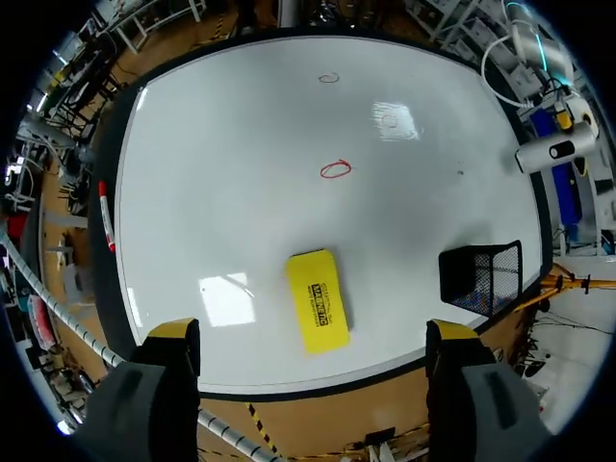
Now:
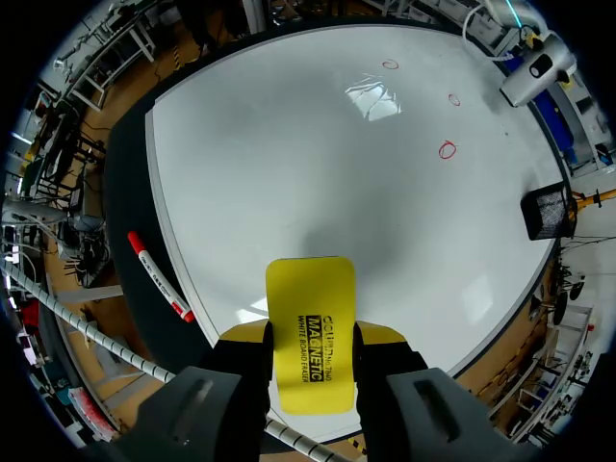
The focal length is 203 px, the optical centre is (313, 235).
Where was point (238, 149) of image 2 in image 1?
[167, 142]
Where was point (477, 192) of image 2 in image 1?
[358, 221]
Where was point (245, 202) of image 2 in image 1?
[157, 181]
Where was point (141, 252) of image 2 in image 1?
[102, 196]
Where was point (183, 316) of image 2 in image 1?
[109, 245]
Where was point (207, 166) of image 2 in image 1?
[149, 150]
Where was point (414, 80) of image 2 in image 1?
[345, 95]
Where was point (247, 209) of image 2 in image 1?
[156, 186]
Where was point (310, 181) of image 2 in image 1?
[193, 175]
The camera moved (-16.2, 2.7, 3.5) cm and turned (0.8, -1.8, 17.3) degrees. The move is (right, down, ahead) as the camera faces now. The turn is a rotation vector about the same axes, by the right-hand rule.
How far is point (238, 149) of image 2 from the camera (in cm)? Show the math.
Same point in image 1: (167, 142)
Lens distortion: too large to triangulate
Depth by eye ≈ 19.9 cm
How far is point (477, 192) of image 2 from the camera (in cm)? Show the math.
Same point in image 1: (358, 221)
Lens distortion: too large to triangulate
Depth by eye ≈ 19.6 cm
